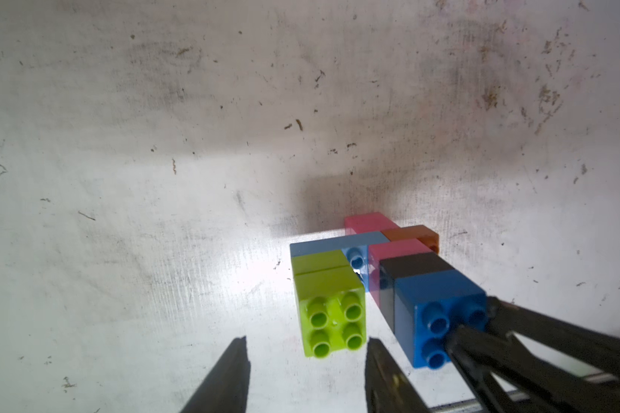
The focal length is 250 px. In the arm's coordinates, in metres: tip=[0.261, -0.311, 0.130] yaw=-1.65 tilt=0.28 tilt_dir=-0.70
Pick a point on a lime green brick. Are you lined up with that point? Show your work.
Lime green brick: at (332, 297)
Spot straight below the gripper: (298, 312)
Error right in the image ≈ 0.015 m
Error up in the image ≈ 0.007 m
Image right, in the arm's axes = (cos(yaw), sin(yaw)) = (cos(-1.65), sin(-1.65)) = (-0.079, -0.997)
Image up, in the arm's axes = (-sin(yaw), cos(yaw)) = (0.997, -0.079)
Move = error right · image right + error up · image up = 0.015 · (-0.079, -0.997) + 0.007 · (0.997, -0.079) = (0.006, -0.016) m
Goal = tip + move = (0.261, -0.311) + (0.006, -0.016) = (0.267, -0.327) m
Distance to move = √(0.006² + (-0.016)²) = 0.017 m
Lined up (within 0.02 m)? 0.017 < 0.02, so yes
